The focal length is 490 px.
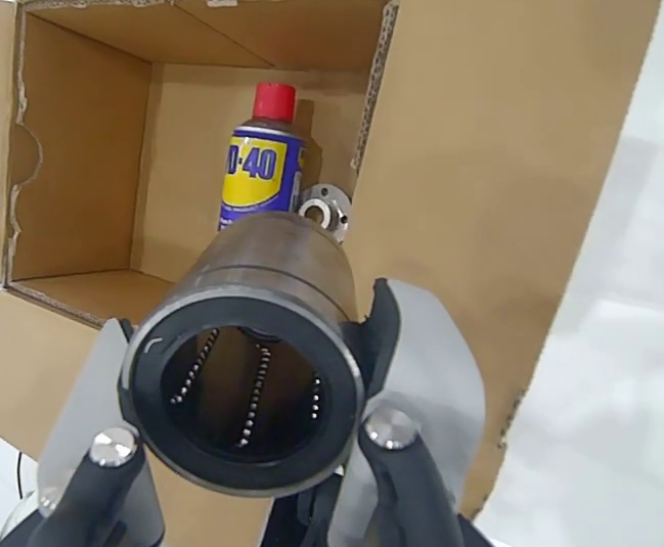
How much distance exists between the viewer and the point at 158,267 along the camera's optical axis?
53.3 cm

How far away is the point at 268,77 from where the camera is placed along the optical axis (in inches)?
18.62

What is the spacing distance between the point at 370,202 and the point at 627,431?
0.267 meters

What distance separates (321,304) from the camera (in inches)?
4.08

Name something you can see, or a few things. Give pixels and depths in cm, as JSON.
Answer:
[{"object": "dark metal cylinder bearing", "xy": [248, 378], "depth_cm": 12.5}, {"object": "spray can", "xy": [260, 164], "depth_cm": 40.0}]

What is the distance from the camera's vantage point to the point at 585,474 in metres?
0.380

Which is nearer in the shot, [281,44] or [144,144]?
[281,44]

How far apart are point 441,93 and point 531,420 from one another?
0.884 ft

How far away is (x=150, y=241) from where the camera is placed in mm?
537

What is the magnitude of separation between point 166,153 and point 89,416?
0.482 metres

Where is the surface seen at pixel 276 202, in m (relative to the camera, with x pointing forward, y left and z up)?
(0.408, 0.050, 0.058)

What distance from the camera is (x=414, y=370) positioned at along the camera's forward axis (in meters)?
0.093

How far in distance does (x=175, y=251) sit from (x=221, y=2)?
274 millimetres

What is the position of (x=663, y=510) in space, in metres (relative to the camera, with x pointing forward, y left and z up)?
(0.358, -0.241, -0.171)

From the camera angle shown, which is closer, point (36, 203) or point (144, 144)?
point (36, 203)

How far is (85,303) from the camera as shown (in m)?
0.396

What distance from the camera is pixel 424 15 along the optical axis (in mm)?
256

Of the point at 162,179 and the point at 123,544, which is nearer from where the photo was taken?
the point at 123,544
